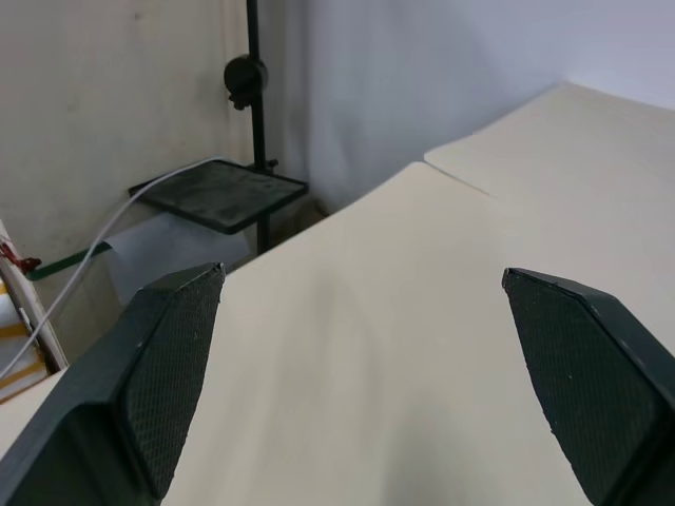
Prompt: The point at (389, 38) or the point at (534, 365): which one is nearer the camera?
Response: The point at (534, 365)

